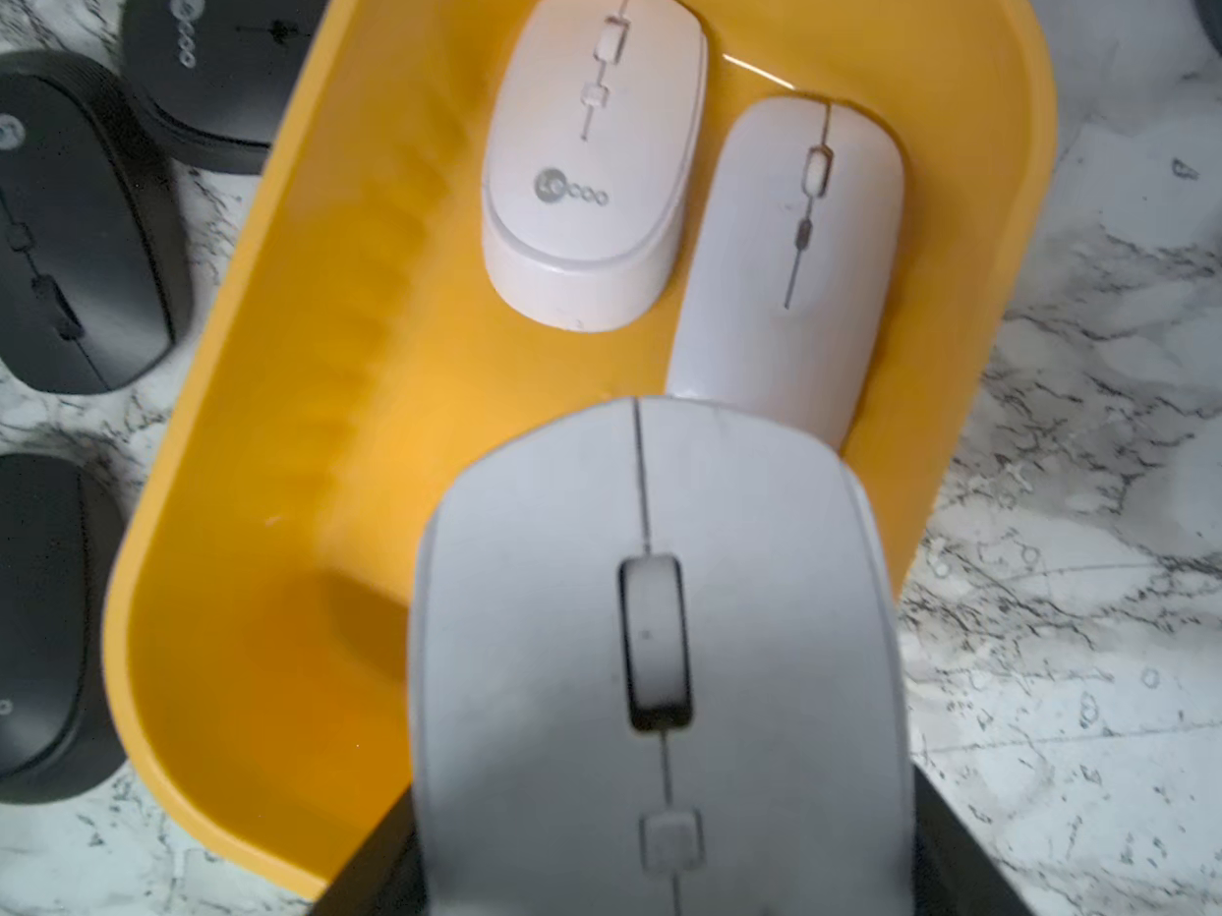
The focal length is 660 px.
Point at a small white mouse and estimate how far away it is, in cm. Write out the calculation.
Location: (663, 787)
Opposite edges: (412, 718), (902, 718)
Span in the image = 902 − 412 = 490 px
True span ≈ 5.3 cm
Distance = focal length × true span / span in the image = 660 × 5.3 / 490 = 7.1 cm
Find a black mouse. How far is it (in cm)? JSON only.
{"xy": [47, 194], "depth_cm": 18.7}
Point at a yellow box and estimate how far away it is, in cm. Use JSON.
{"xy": [368, 366], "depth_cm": 20.5}
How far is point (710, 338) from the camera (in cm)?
18.9
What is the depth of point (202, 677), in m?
0.164
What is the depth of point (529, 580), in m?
0.072
